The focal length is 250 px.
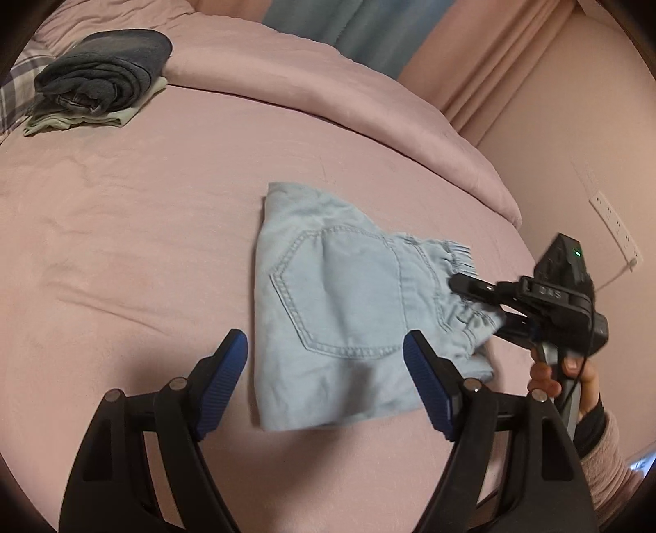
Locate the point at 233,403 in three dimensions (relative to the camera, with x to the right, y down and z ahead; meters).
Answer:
(-0.059, 0.084, 0.132)

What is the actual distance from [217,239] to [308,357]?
122 mm

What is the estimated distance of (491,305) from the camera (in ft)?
0.62

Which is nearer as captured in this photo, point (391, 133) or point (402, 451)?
point (402, 451)

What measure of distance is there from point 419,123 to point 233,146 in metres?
0.49

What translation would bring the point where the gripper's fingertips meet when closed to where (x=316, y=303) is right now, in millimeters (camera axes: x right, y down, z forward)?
(-7, -11, 36)

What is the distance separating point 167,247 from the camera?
168 mm

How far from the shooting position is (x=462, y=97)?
1045mm

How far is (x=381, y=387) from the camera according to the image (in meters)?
0.15

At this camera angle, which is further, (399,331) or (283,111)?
(283,111)

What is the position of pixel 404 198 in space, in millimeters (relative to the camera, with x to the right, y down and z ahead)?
(130, -117, 401)

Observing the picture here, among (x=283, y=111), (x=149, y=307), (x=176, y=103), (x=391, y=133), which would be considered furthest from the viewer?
(x=391, y=133)

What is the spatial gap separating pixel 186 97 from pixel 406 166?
0.47 metres

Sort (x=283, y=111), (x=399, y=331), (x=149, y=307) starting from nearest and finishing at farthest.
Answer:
(x=149, y=307) → (x=399, y=331) → (x=283, y=111)

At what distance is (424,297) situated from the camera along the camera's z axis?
0.20 meters

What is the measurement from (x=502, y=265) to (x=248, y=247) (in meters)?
0.52

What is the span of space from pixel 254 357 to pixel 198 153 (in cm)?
23.9

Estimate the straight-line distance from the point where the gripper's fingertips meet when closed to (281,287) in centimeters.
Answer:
5.1

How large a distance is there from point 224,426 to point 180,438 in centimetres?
9.2

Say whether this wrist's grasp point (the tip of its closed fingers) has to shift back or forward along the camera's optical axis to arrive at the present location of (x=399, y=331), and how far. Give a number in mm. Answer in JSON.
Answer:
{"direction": "forward", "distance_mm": 42}

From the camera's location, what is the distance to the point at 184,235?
18.2 cm

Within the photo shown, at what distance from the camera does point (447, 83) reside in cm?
99.0

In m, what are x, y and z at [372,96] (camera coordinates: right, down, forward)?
(0.109, -0.420, 0.506)

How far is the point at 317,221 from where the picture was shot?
0.672ft

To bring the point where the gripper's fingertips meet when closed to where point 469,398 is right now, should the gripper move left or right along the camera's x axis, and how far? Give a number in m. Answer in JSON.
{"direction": "right", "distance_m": 0.047}

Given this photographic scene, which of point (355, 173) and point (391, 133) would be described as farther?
point (391, 133)

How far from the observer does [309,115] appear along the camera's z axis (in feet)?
1.47
